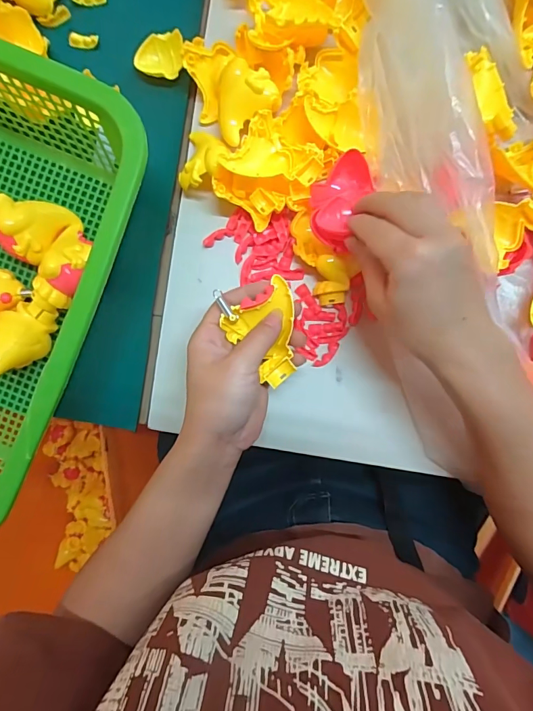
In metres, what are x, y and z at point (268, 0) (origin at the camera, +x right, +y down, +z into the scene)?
(0.001, -0.290, 0.327)

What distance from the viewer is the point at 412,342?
0.262 metres

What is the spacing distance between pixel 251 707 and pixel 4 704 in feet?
0.446

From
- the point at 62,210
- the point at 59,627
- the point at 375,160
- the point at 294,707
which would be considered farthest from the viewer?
the point at 62,210

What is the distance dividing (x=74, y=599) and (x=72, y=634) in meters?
0.039

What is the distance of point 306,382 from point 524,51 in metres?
0.321

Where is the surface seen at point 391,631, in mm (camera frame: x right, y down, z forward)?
(76, 169, 245)

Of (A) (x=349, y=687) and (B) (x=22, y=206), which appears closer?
(A) (x=349, y=687)

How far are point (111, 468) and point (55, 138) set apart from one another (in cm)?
32.7

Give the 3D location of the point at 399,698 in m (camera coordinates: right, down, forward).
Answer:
(0.071, 0.182, 0.212)

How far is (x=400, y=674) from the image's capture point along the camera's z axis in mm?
221

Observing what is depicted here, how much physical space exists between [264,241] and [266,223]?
15 millimetres

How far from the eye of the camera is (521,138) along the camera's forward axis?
343 mm

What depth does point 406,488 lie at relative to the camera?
388 mm

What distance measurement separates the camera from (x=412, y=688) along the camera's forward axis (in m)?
0.213

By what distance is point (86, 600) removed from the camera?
297mm

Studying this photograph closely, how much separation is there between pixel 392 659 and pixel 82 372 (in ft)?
1.064

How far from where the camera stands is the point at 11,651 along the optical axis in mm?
252

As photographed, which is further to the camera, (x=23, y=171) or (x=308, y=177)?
(x=23, y=171)

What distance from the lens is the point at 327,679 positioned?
0.225 m

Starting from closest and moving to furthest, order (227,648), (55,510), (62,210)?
(227,648)
(62,210)
(55,510)

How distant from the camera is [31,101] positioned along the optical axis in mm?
311

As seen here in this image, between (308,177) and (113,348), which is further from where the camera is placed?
(113,348)
